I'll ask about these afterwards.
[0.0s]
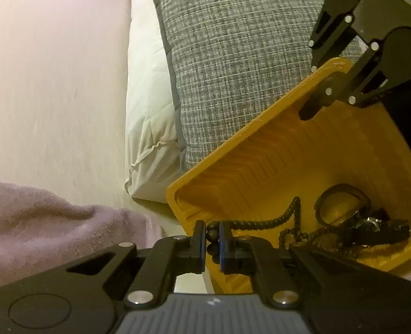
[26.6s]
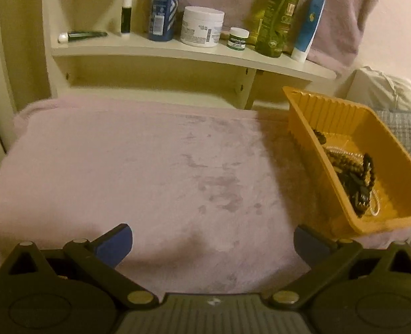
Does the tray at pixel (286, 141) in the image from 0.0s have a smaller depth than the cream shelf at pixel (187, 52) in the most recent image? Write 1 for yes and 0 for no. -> 1
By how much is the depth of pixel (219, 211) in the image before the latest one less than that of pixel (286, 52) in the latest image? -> 7.7 cm
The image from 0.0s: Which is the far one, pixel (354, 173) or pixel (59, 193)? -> pixel (59, 193)
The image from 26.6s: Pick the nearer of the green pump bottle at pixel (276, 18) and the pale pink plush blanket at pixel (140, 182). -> the pale pink plush blanket
